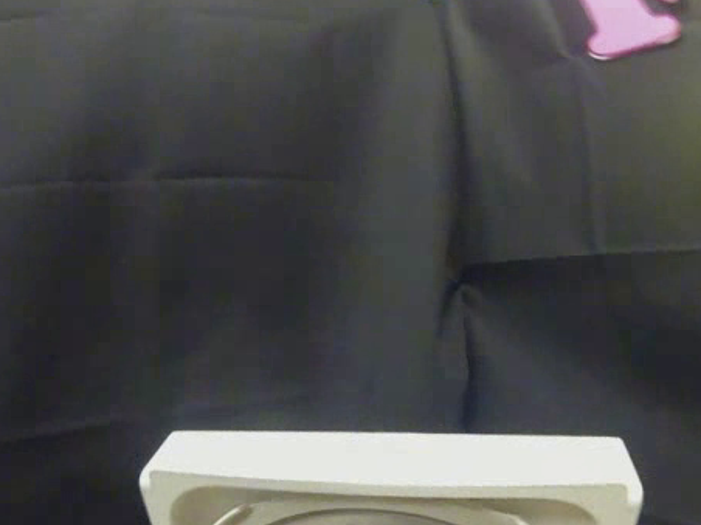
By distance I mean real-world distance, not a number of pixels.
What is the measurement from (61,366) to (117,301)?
123 millimetres

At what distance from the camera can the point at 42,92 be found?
57.7cm

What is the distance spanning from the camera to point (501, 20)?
75.6cm

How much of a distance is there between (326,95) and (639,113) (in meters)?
0.462

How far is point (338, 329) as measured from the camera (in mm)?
728

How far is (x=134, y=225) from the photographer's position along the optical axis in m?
0.625

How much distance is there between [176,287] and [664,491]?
69.3 cm

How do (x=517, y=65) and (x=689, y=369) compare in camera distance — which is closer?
(x=689, y=369)

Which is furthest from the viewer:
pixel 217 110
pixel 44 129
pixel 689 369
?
pixel 217 110

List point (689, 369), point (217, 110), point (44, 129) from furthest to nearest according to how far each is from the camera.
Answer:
point (217, 110), point (44, 129), point (689, 369)

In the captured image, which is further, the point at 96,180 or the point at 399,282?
the point at 399,282

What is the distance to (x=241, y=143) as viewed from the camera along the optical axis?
70.3cm

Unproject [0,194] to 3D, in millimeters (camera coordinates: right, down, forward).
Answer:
(-451, -134, 544)

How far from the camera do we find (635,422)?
512 millimetres

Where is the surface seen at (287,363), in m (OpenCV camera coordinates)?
(-0.090, 0.162, 0.694)

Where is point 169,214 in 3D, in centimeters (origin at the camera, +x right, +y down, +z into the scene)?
(-24.1, -8.3, 64.8)

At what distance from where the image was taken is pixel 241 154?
702mm

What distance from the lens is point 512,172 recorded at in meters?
0.744

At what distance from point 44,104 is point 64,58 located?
0.305ft

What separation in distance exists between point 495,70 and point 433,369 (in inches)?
23.03

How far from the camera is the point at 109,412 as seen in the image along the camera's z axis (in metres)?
0.576

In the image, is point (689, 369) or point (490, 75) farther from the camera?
point (490, 75)

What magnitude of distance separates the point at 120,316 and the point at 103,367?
80mm
